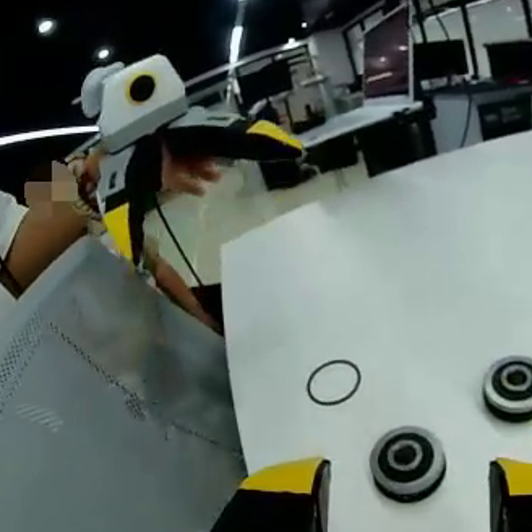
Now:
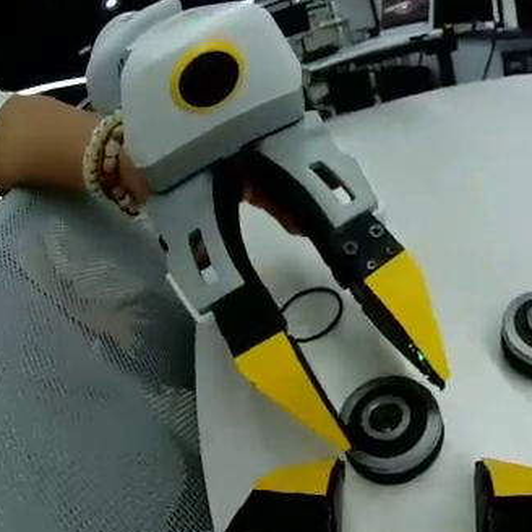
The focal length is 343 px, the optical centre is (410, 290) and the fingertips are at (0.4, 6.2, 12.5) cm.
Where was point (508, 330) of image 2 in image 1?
[487, 387]
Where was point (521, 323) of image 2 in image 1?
[497, 382]
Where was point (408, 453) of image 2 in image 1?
[421, 478]
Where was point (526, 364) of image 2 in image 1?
[502, 410]
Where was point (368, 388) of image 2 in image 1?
[391, 435]
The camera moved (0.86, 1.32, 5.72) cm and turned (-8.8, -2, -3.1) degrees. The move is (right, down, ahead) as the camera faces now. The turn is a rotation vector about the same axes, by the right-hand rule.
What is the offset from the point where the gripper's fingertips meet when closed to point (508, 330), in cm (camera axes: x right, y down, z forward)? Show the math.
Match in image 1: (487, 387)
Lens distortion: too large to triangulate
Estimated depth: about 14.7 cm
Right of the camera = (x - centre x) * depth / focal length = (508 - 410) * 14.7 / 343 = 4.2 cm
Down from the camera = (y - centre y) * depth / focal length = (330 - 290) * 14.7 / 343 = 1.7 cm
From the fingertips = (right, down, depth) - fingertips = (4.2, 1.7, 14.7) - (0.4, 6.2, 12.5) = (3.8, -4.5, 2.2) cm
Would the fingertips close on that exact spot? no
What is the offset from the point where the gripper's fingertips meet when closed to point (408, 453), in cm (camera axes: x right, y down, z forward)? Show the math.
Match in image 1: (421, 478)
Lens distortion: too large to triangulate
Estimated depth: about 11.5 cm
Right of the camera: about -0.1 cm
Down from the camera: about 5.9 cm
From the fingertips = (right, down, depth) - fingertips = (-0.1, 5.9, 11.5) - (0.4, 6.2, 12.5) = (-0.5, -0.3, -1.0) cm
Would the fingertips close on that exact spot? yes
